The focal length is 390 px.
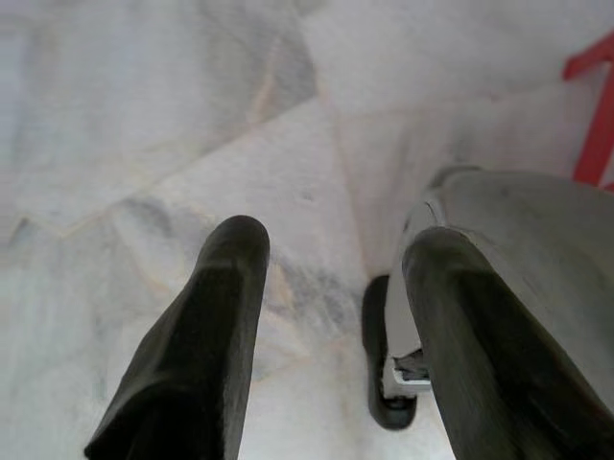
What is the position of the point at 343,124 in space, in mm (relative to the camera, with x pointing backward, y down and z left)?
(-557, -149, -52)

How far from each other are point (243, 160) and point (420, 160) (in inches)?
10.02

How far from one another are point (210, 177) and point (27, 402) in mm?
396

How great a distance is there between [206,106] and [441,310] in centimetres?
55.6

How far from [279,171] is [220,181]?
8.7cm

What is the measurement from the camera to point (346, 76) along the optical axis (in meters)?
0.566

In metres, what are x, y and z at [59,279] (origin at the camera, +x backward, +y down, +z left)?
(-0.540, 0.076, 0.354)

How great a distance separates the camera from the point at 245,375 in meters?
0.074

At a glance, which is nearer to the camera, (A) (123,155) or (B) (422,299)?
(B) (422,299)

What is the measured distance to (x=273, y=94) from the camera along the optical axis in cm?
56.6

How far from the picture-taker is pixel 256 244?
9.2 cm

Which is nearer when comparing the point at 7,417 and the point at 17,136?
the point at 7,417

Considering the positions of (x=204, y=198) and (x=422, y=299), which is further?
(x=204, y=198)

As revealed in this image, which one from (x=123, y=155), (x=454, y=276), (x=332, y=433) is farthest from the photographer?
(x=123, y=155)

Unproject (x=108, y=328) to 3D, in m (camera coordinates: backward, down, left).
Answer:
(-0.530, 0.142, 0.277)

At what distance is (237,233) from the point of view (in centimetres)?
9.2

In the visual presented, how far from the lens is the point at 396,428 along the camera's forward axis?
0.492 m

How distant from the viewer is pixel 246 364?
0.074m

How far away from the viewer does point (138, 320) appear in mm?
531

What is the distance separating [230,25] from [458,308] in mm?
624

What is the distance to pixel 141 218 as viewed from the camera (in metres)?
0.549

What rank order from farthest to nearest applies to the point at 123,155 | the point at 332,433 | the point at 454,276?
the point at 123,155, the point at 332,433, the point at 454,276

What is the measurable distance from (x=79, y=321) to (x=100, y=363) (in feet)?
0.217
